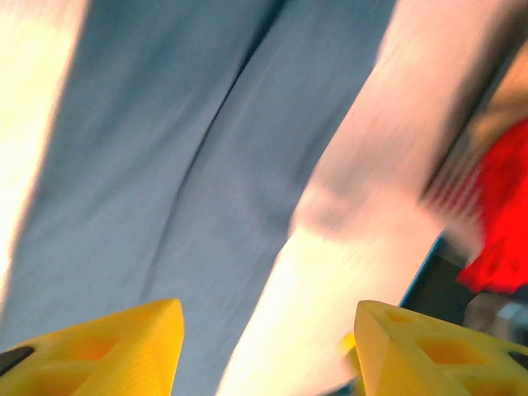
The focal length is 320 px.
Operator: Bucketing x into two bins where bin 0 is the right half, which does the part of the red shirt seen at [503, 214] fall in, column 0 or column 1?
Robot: column 0
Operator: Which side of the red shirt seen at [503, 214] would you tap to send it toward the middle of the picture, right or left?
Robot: right
